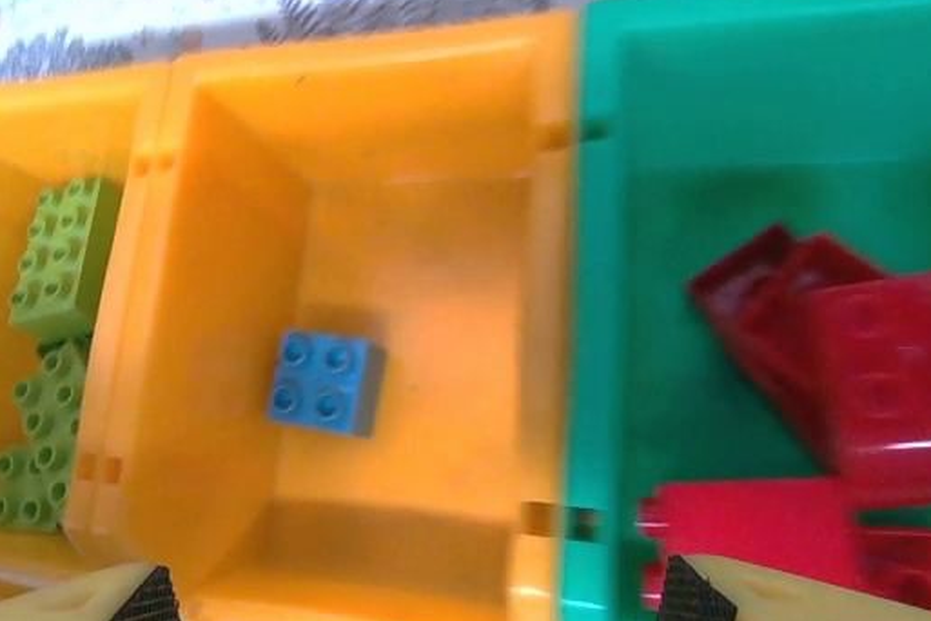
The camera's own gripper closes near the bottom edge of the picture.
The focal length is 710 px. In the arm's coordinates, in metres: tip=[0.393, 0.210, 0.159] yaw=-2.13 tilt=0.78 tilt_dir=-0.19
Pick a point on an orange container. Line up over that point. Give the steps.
Orange container: pixel (374, 186)
Spot straight below the gripper: (518, 565)
Error right in the picture ≈ -0.061 m
Error up in the picture ≈ 0.132 m
Picture right, in the arm's axes = (cos(yaw), sin(yaw)) = (cos(-2.13), sin(-2.13)) = (-0.531, -0.848)
Picture up, in the arm's axes = (-sin(yaw), cos(yaw)) = (0.848, -0.531)
Move = error right * picture right + error up * picture up = -0.061 * (-0.531, -0.848) + 0.132 * (0.848, -0.531) = (0.144, -0.018) m
Goal = tip + move = (0.393, 0.210) + (0.144, -0.018) = (0.537, 0.192) m
Distance to move = sqrt(0.144^2 + (-0.018)^2) = 0.145 m
Lined up to begin with (within 0.02 m)? 0.145 >= 0.02, so no
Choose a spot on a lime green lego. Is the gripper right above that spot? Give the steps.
Lime green lego: pixel (55, 296)
Spot straight below the gripper: (518, 565)
Error right in the picture ≈ -0.174 m
Error up in the picture ≈ 0.092 m
Picture right, in the arm's axes = (cos(yaw), sin(yaw)) = (cos(-2.13), sin(-2.13)) = (-0.531, -0.848)
Picture up, in the arm's axes = (-sin(yaw), cos(yaw)) = (0.848, -0.531)
Move = error right * picture right + error up * picture up = -0.174 * (-0.531, -0.848) + 0.092 * (0.848, -0.531) = (0.170, 0.099) m
Goal = tip + move = (0.393, 0.210) + (0.170, 0.099) = (0.563, 0.309) m
Distance to move = sqrt(0.170^2 + 0.099^2) = 0.197 m
Lined up (within 0.02 m)? 0.197 >= 0.02, so no
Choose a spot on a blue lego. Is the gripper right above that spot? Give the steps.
Blue lego: pixel (325, 387)
Spot straight below the gripper: (518, 565)
Error right in the picture ≈ -0.072 m
Error up in the picture ≈ 0.053 m
Picture right, in the arm's axes = (cos(yaw), sin(yaw)) = (cos(-2.13), sin(-2.13)) = (-0.531, -0.848)
Picture up, in the arm's axes = (-sin(yaw), cos(yaw)) = (0.848, -0.531)
Move = error right * picture right + error up * picture up = -0.072 * (-0.531, -0.848) + 0.053 * (0.848, -0.531) = (0.083, 0.033) m
Goal = tip + move = (0.393, 0.210) + (0.083, 0.033) = (0.476, 0.243) m
Distance to move = sqrt(0.083^2 + 0.033^2) = 0.089 m
Lined up (within 0.02 m)? 0.089 >= 0.02, so no
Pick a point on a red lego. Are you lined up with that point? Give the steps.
Red lego: pixel (899, 340)
Spot straight below the gripper: (518, 565)
Error right in the picture ≈ 0.080 m
Error up in the picture ≈ 0.042 m
Picture right, in the arm's axes = (cos(yaw), sin(yaw)) = (cos(-2.13), sin(-2.13)) = (-0.531, -0.848)
Picture up, in the arm's axes = (-sin(yaw), cos(yaw)) = (0.848, -0.531)
Move = error right * picture right + error up * picture up = 0.080 * (-0.531, -0.848) + 0.042 * (0.848, -0.531) = (-0.007, -0.090) m
Goal = tip + move = (0.393, 0.210) + (-0.007, -0.090) = (0.386, 0.120) m
Distance to move = sqrt((-0.007)^2 + (-0.090)^2) = 0.090 m
Lined up (within 0.02 m)? 0.090 >= 0.02, so no
